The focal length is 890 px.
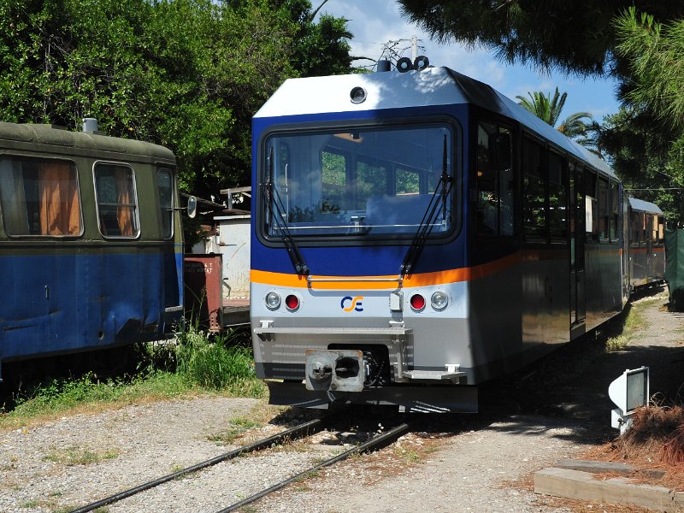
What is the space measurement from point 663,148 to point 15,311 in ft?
24.5

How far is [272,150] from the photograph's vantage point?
8.44 m

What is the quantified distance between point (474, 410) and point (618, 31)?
3463mm

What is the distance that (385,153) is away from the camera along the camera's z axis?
26.5 feet

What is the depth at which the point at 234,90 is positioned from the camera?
2527 centimetres

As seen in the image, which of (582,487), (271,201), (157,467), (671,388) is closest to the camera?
(582,487)

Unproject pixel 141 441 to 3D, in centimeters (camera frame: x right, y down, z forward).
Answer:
(-182, 168, 811)

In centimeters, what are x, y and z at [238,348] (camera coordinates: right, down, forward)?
(-140, 125, 1217)

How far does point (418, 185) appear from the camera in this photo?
7994 millimetres

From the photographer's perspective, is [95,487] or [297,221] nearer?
[95,487]

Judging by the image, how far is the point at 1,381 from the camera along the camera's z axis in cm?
925

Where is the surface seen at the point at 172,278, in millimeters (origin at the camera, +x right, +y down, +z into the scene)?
(-2230, 286, 11721)

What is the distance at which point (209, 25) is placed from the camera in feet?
87.3

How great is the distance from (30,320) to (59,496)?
12.3ft

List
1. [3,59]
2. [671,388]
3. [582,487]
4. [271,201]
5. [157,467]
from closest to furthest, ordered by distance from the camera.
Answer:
1. [582,487]
2. [157,467]
3. [271,201]
4. [671,388]
5. [3,59]

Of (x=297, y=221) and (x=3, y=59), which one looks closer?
(x=297, y=221)

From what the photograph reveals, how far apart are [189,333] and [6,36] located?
7.87m

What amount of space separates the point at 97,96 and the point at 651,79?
12037 mm

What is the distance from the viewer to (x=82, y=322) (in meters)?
10.2

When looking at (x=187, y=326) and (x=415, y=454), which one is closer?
(x=415, y=454)

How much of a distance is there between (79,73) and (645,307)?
16.9 meters

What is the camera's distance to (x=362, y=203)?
8152mm

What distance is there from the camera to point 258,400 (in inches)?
398
